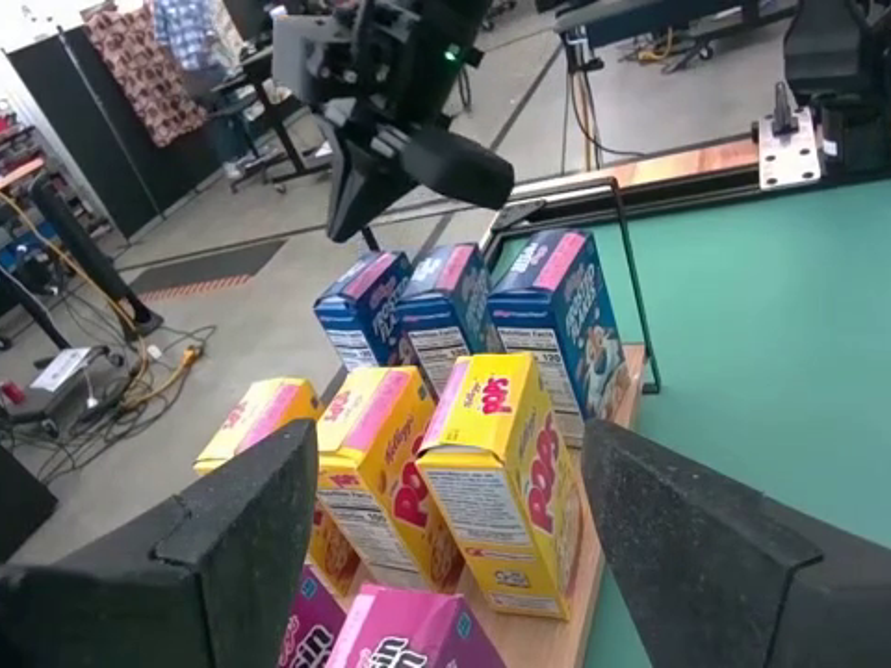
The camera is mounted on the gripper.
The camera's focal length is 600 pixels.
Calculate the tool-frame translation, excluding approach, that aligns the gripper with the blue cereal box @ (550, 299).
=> 72 millimeters right, 35 millimeters down.
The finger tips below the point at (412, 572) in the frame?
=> No.
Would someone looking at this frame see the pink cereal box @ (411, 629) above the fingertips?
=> No.
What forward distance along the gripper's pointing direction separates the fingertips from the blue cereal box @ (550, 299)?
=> 216 millimeters.
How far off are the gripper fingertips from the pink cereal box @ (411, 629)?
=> 114 millimeters.
